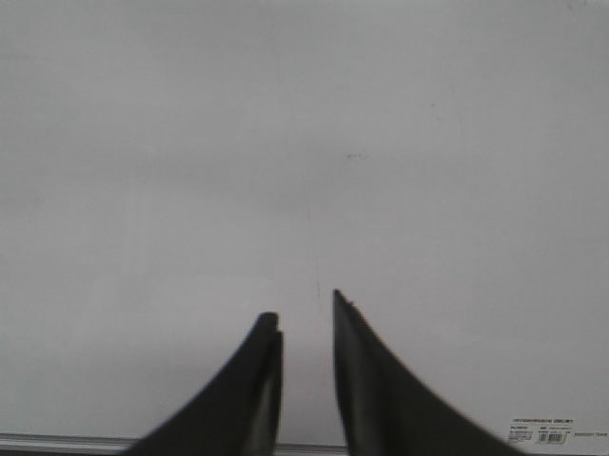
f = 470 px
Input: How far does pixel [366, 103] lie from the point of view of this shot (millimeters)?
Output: 271 millimeters
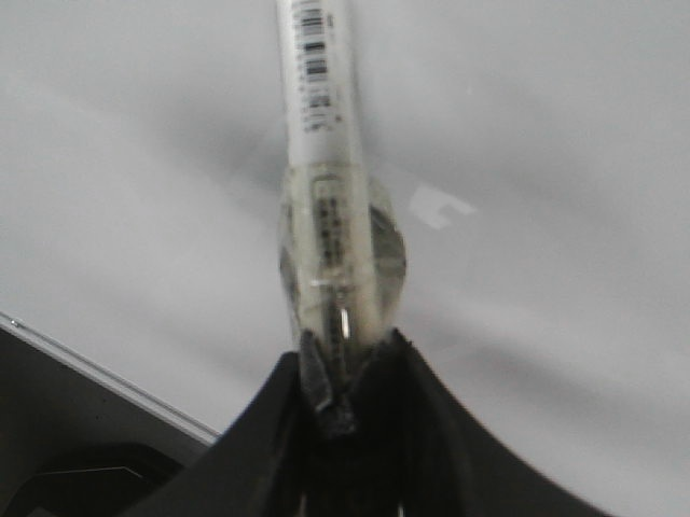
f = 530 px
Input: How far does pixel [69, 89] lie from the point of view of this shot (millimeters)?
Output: 180 millimeters
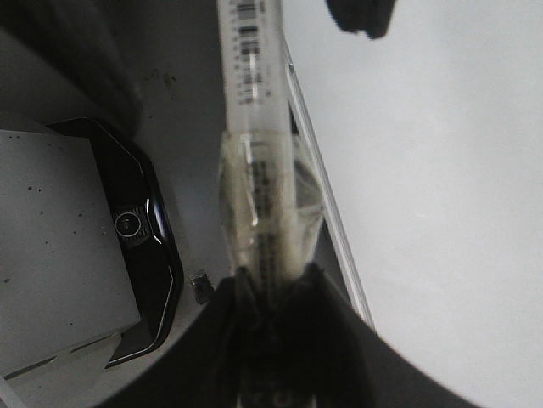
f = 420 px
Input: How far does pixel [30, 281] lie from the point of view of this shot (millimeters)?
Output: 559 millimeters
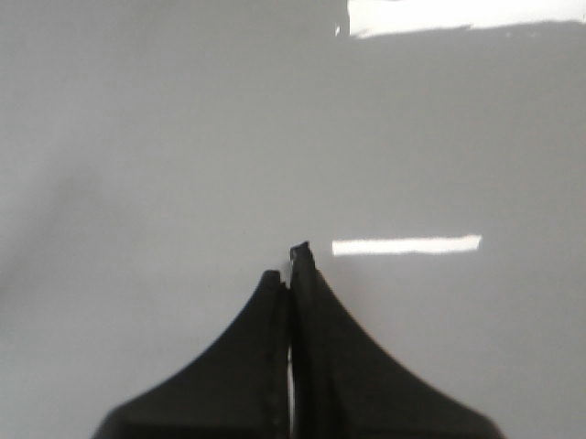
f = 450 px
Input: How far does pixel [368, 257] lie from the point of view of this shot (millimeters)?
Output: 424 millimeters
